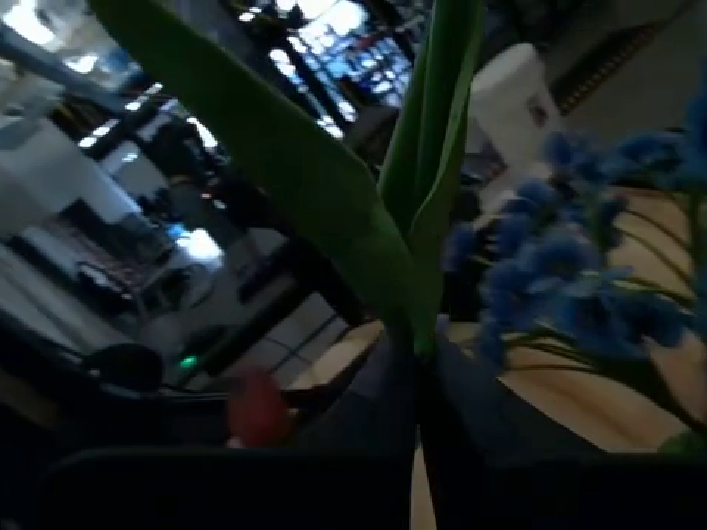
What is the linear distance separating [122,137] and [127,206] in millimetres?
618

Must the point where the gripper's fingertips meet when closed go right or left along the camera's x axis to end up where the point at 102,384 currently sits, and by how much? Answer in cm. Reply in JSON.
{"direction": "left", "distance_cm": 31.3}

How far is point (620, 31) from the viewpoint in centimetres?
352.6

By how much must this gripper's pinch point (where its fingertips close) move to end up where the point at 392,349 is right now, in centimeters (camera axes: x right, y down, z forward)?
(-0.7, -0.2, -1.4)

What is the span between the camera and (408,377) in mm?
80

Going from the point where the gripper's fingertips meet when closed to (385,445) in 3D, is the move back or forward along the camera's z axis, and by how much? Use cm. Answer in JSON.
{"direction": "back", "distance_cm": 5.0}

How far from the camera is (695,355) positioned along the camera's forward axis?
426 millimetres

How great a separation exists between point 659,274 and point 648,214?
0.392 feet

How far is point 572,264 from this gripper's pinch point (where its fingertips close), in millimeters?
134

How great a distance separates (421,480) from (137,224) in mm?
4492

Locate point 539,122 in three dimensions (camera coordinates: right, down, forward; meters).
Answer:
(1.003, -0.765, 2.548)

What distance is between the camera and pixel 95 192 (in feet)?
14.470

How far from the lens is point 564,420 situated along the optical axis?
0.463m

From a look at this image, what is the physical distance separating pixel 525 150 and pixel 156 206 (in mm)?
3315

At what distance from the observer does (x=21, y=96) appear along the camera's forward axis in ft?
13.643

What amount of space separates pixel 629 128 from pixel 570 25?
2.507 m

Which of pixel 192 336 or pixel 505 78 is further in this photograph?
pixel 505 78

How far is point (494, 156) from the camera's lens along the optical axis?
10.105ft

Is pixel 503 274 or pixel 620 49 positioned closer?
pixel 503 274

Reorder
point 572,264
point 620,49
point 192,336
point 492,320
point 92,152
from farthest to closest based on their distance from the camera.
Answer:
point 92,152 → point 620,49 → point 192,336 → point 492,320 → point 572,264

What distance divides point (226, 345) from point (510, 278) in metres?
0.878

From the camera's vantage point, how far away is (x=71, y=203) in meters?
4.390

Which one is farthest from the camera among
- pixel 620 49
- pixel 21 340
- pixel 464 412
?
pixel 620 49

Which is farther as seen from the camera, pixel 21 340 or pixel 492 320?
pixel 21 340

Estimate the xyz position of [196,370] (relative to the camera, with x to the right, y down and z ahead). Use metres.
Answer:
(-0.329, 0.222, 1.020)

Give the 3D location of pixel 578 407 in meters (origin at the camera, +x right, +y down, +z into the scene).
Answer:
(0.222, 0.140, 0.464)

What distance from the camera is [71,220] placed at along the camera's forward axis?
4.389m
